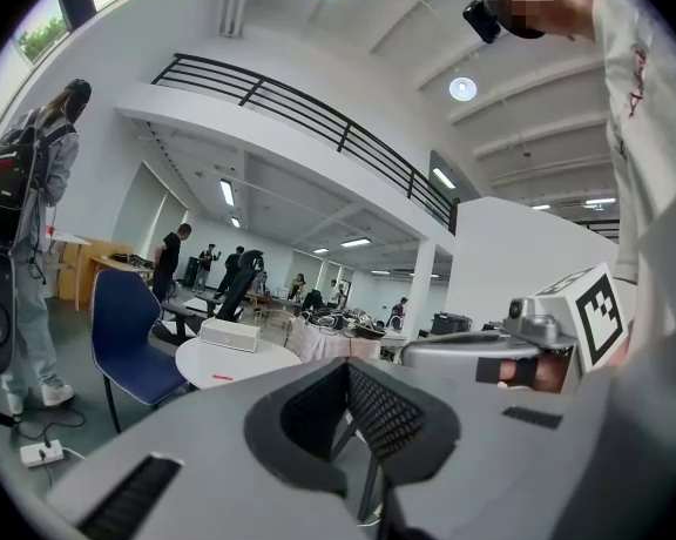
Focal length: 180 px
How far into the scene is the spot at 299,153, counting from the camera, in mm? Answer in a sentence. The spot at 299,153 sits 1949 millimeters from the camera.
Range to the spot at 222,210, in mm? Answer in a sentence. The camera sees the spot at 222,210 at a depth of 4937 millimeters.
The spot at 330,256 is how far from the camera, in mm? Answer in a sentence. Looking through the camera, the spot at 330,256 is about 5609 millimeters away.
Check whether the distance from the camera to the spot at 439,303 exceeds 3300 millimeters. yep
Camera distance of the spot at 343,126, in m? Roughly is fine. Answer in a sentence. The camera sees the spot at 343,126 at a depth of 2.40 meters.
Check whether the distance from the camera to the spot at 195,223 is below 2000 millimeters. nope
